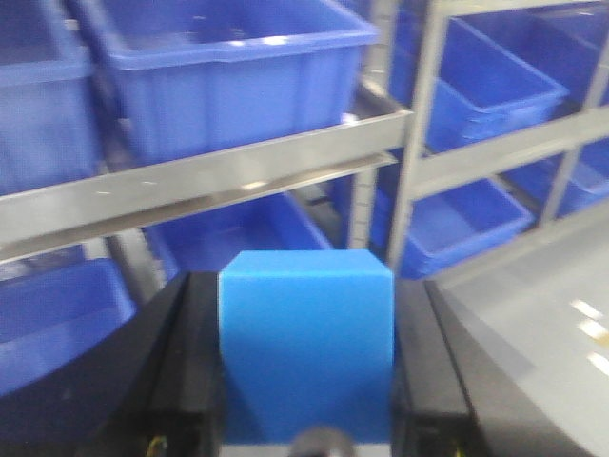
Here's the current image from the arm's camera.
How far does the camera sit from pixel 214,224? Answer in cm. 127 centimetres
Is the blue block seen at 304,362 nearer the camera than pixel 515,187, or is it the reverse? the blue block seen at 304,362
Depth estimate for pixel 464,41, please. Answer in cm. 138 centimetres
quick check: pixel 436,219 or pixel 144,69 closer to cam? pixel 144,69
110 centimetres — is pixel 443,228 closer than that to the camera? no
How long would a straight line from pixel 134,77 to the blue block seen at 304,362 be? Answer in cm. 53 centimetres
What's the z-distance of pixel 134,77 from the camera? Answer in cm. 56 centimetres
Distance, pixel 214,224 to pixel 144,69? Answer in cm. 74 centimetres
